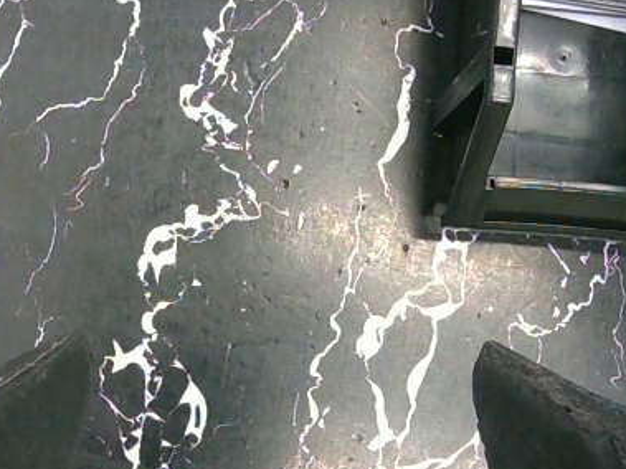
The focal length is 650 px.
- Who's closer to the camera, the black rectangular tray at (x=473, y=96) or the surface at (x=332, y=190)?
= black rectangular tray at (x=473, y=96)
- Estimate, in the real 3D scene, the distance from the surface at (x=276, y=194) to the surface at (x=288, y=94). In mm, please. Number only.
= 47
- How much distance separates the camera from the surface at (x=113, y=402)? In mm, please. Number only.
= 290
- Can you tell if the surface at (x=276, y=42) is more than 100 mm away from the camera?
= yes
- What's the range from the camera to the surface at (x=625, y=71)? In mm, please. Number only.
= 320
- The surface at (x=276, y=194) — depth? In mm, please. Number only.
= 305
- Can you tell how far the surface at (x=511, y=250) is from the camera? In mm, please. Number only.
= 310
